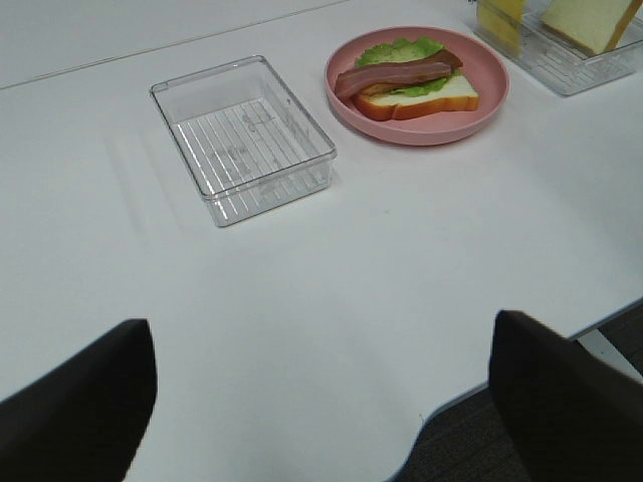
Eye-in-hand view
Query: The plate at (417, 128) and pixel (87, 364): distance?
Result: 0.498 m
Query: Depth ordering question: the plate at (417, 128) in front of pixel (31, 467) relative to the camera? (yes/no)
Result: No
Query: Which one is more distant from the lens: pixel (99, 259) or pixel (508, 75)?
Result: Pixel (508, 75)
